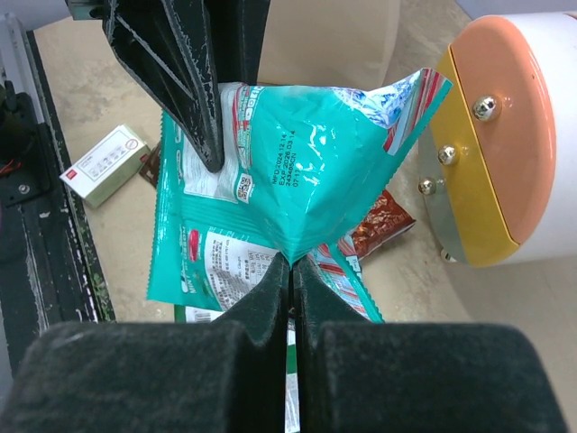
how far away is the packet seen at (325, 171) from the point at (113, 79)
I need it in cm. A rough figure will do.

61cm

Identify the one closer to the camera: the packet seen at (325, 171) or the point at (35, 24).

the packet seen at (325, 171)

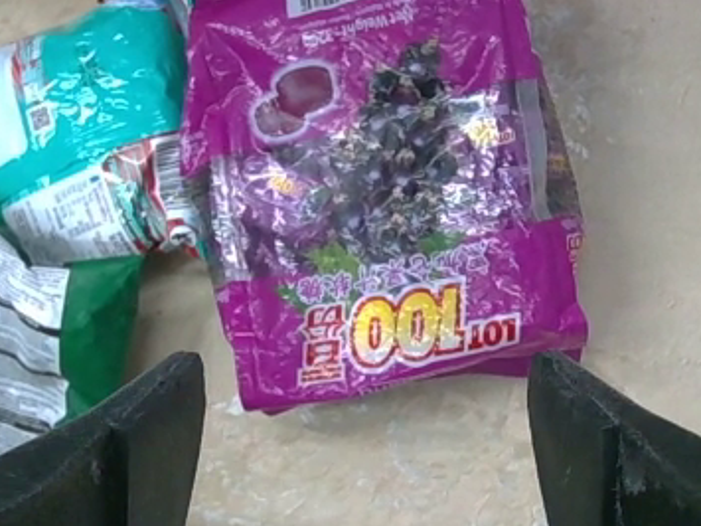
how far away is the point at (301, 416) from the purple pack seen at (376, 176)
I need it in cm. A rough figure will do.

12cm

Identify the one closer to the camera: the point at (575, 6) or the purple pack seen at (376, 176).

the purple pack seen at (376, 176)

